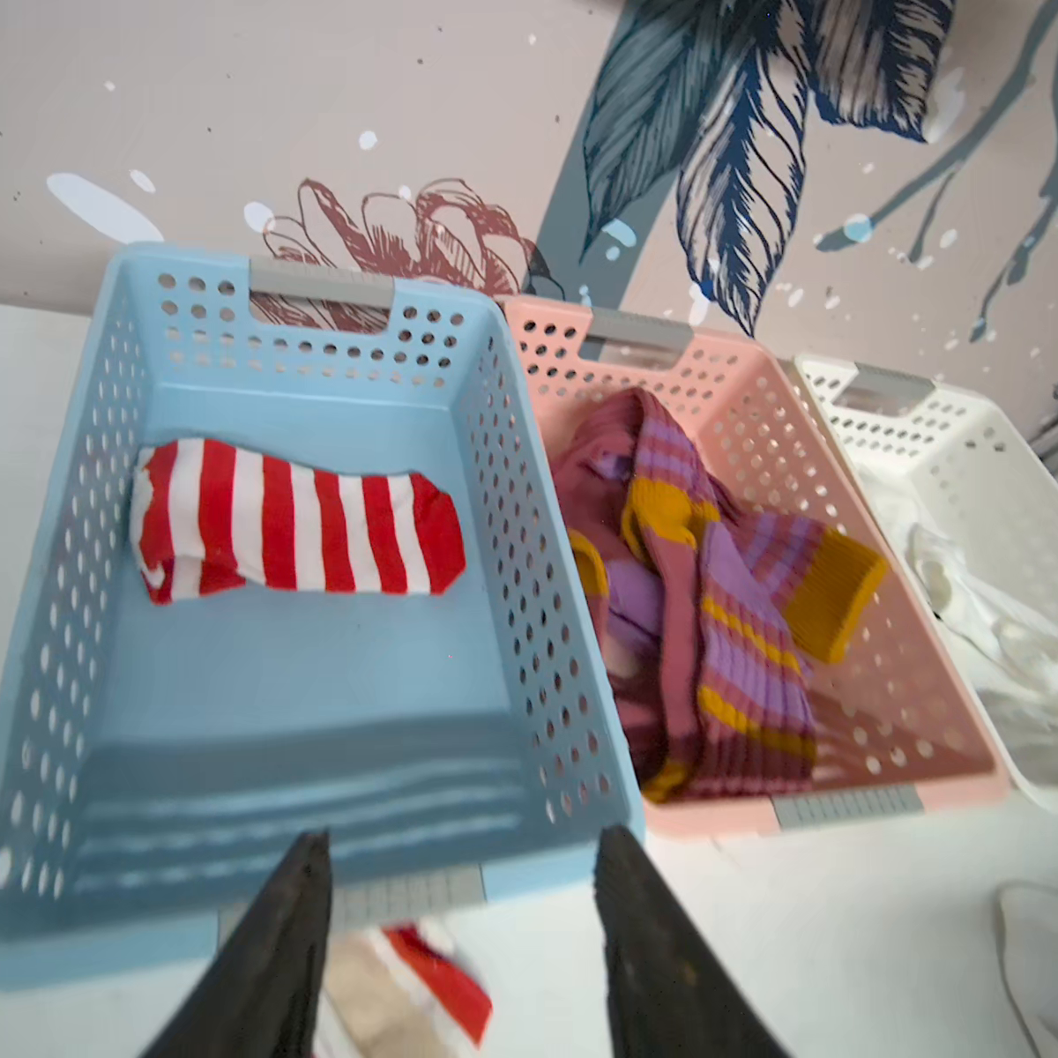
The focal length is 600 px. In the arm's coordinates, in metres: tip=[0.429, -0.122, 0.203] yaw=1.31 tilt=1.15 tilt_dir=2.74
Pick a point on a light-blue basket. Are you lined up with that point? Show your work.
Light-blue basket: at (253, 697)
Where the gripper would land if lowered straight down: (352, 925)
Error right in the image: about -0.043 m
Error up in the image: about 0.090 m
Image right, in the arm's axes = (cos(yaw), sin(yaw)) = (cos(1.31), sin(1.31)) = (0.258, 0.966)
Image up, in the arm's axes = (-sin(yaw), cos(yaw)) = (-0.966, 0.258)
Move = error right * image right + error up * image up = -0.043 * (0.258, 0.966) + 0.090 * (-0.966, 0.258) = (-0.098, -0.018) m
Goal = tip + move = (0.429, -0.122) + (-0.098, -0.018) = (0.331, -0.140) m
Length of the move = sqrt((-0.098)^2 + (-0.018)^2) = 0.100 m
Lined up (within 0.02 m)? 0.100 >= 0.02, so no
